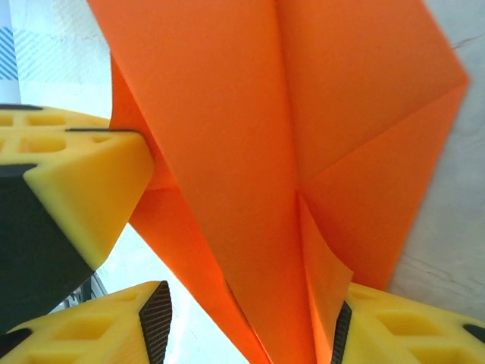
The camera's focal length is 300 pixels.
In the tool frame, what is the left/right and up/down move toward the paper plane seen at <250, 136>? 0.2 centimetres to the right, 4.5 centimetres up
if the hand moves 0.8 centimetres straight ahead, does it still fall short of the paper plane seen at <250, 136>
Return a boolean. True
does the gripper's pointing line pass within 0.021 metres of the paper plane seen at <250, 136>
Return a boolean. False
